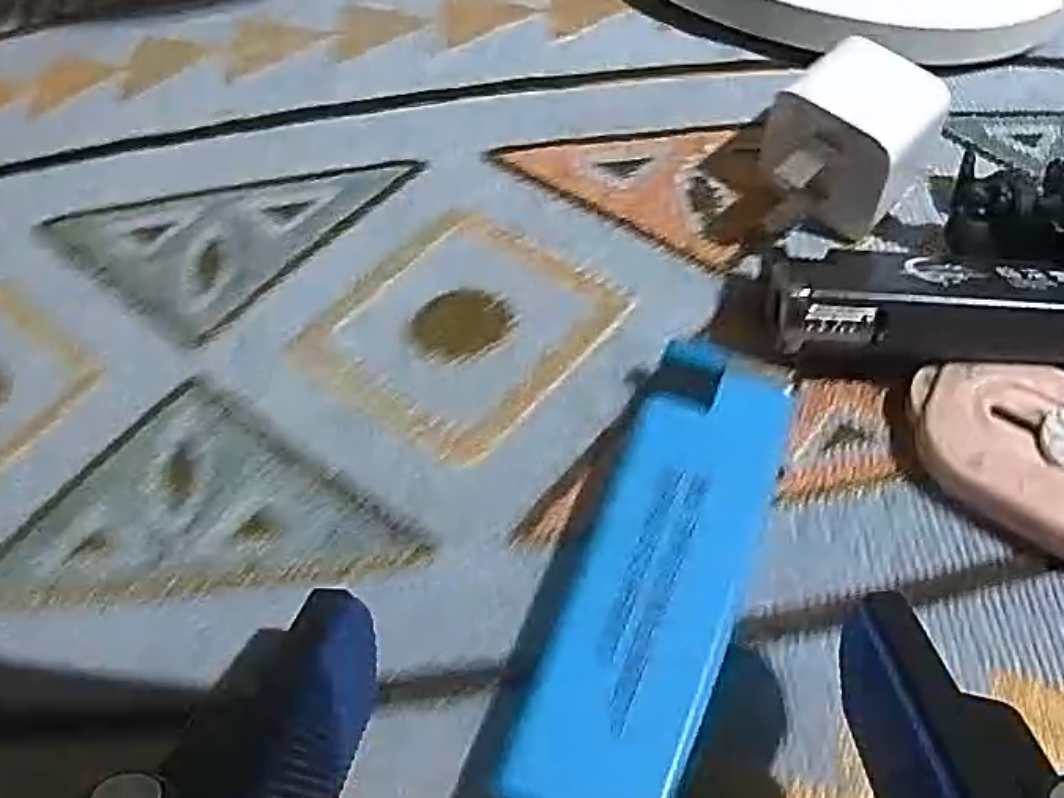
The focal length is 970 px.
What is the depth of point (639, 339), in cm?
17.1
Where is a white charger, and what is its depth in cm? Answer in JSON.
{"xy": [848, 136], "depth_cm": 17.1}
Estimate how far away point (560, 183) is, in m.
0.193
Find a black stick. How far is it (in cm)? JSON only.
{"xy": [974, 309], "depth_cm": 15.6}
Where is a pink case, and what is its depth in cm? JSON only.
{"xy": [1061, 467], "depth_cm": 14.6}
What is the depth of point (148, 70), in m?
0.212
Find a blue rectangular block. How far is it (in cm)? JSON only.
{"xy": [651, 609], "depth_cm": 13.0}
